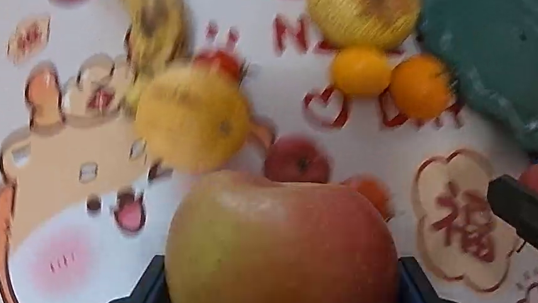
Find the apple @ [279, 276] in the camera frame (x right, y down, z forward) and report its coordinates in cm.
0.0, 2.4, 8.1
